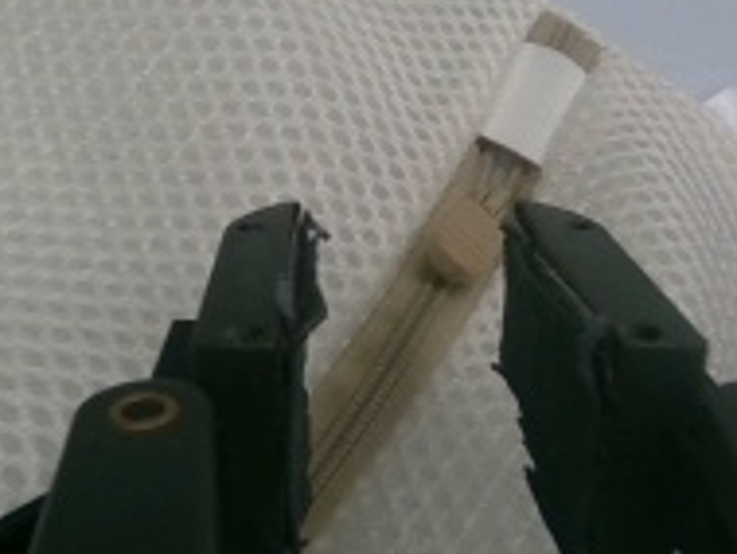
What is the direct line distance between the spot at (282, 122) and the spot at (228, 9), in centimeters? About 2.9 cm.
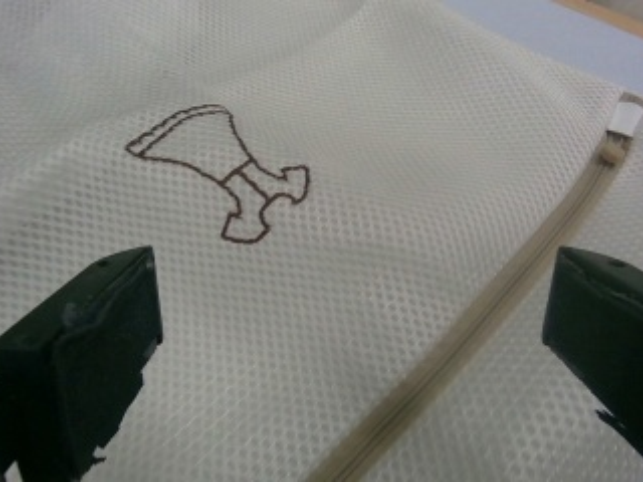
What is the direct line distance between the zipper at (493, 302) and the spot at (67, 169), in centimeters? About 17.8 cm.
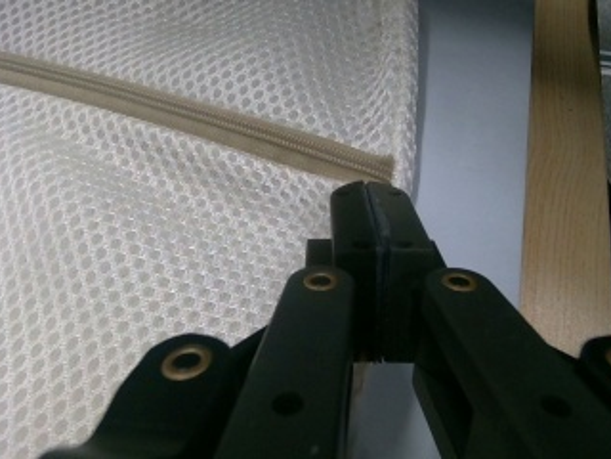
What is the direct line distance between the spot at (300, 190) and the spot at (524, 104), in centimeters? About 8.9 cm.
